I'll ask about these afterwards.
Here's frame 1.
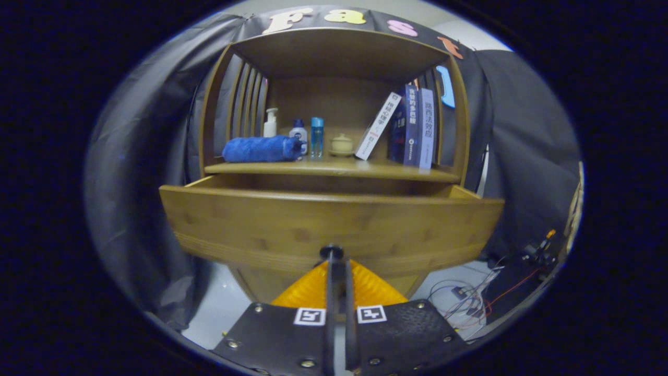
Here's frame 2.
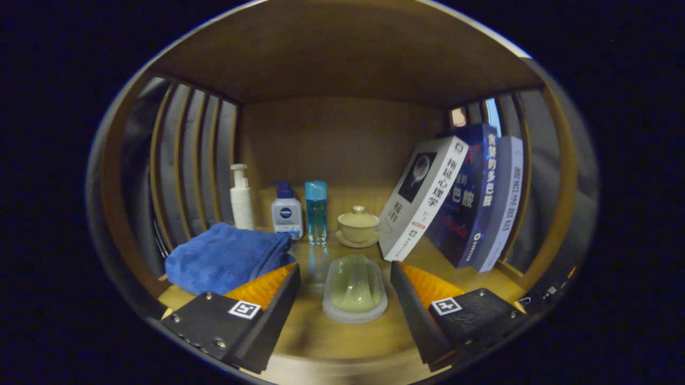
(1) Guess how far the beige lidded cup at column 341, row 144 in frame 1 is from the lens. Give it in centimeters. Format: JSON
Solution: {"result_cm": 48.6}
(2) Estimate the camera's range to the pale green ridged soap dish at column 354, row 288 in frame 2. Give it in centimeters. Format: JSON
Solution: {"result_cm": 15.7}
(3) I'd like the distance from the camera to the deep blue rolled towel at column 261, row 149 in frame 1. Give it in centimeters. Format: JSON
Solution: {"result_cm": 30.9}
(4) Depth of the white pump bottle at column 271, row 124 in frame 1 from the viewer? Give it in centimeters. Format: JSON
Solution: {"result_cm": 48.0}
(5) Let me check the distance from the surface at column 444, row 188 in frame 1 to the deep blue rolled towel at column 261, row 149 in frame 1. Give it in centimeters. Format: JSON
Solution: {"result_cm": 39.1}
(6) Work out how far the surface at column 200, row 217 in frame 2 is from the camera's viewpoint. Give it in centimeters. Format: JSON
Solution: {"result_cm": 22.9}
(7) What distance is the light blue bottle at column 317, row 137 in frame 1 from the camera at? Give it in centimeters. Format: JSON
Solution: {"result_cm": 50.3}
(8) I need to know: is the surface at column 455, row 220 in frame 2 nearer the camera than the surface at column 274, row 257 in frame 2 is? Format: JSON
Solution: {"result": false}
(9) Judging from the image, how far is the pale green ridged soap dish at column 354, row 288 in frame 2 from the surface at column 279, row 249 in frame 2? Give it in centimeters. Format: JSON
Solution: {"result_cm": 11.6}
